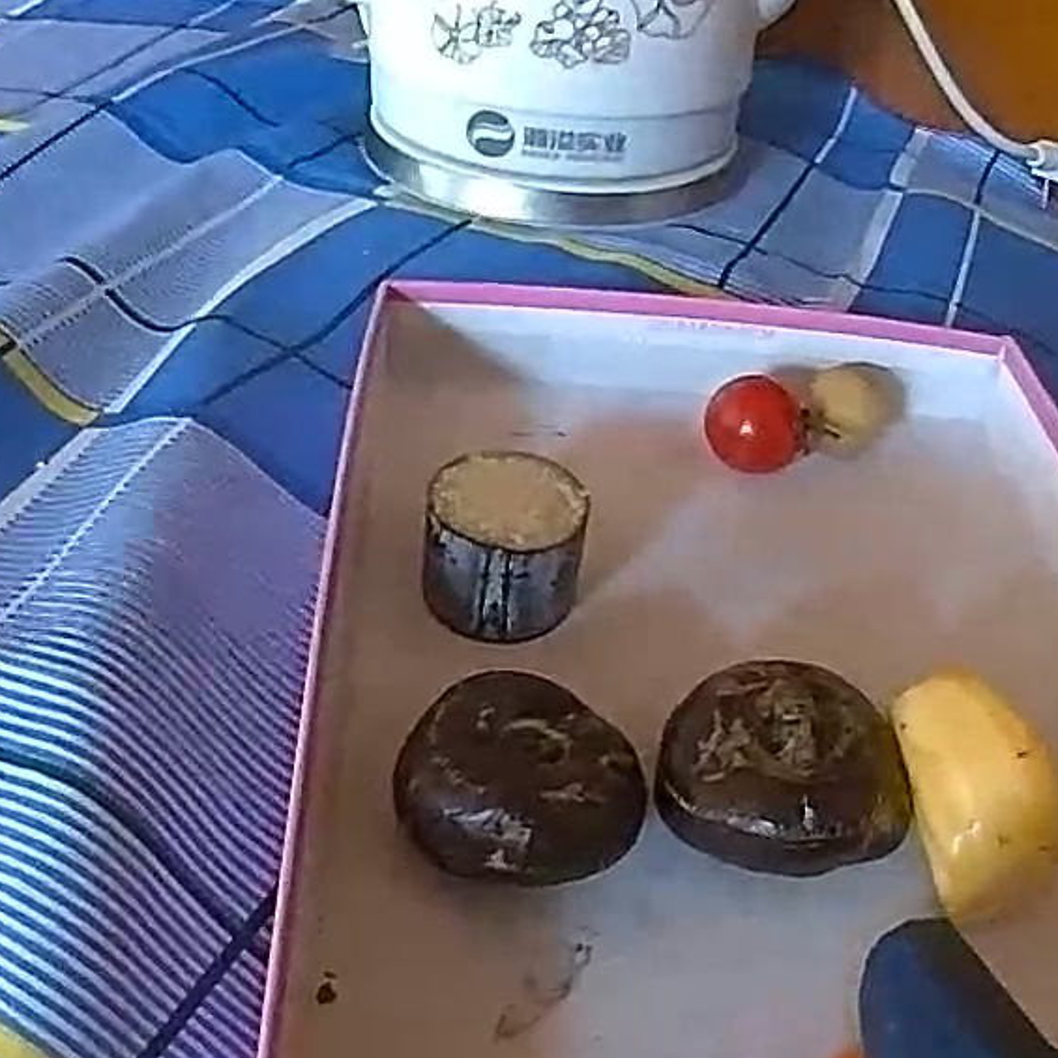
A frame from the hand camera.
- From the camera's viewpoint, would 'go right of the small yellow fruit @ (980, 772)' be a good hint for finding the dark round fruit @ (512, 781)?
- No
- Which side of the small yellow fruit @ (980, 772) needs a block so the red tomato @ (751, 418) can't slide sideways into it, right or left, from the camera's view?
- Left
- To get the red tomato @ (751, 418) sliding toward the dark round fruit @ (512, 781), which side of it do I hit, right or left, camera view?
- Right
